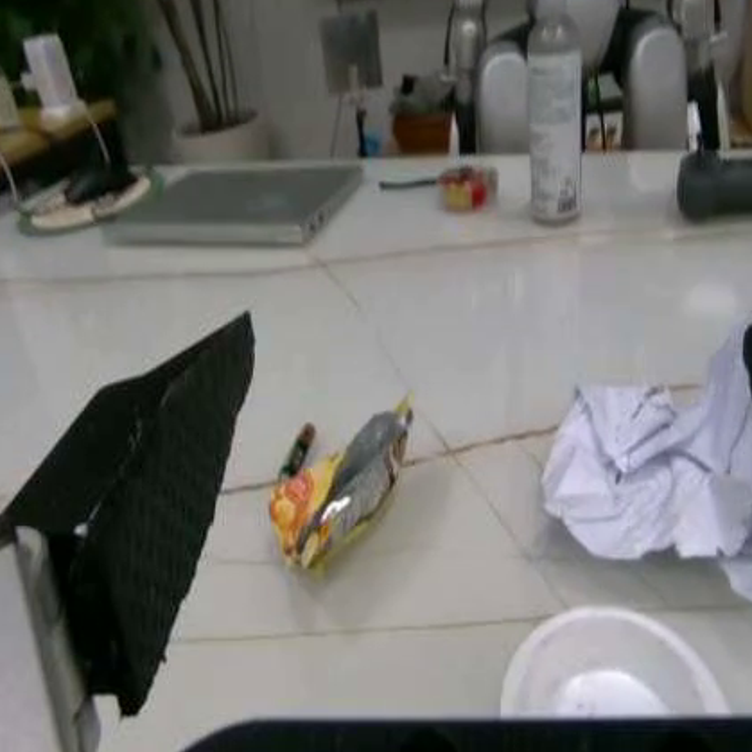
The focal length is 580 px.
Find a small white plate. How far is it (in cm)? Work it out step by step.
Position in the image: (596, 661)
Edges: (510, 662), (702, 662)
Span in the image = 702 - 510 = 192 px
True span: about 8.6 cm
Distance = focal length * true span / span in the image = 580 * 8.6 / 192 = 26.0 cm
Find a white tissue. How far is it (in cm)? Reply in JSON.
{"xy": [645, 476], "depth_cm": 33.3}
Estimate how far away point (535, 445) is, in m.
0.396
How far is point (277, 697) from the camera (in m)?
0.290
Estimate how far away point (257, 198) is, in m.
0.776
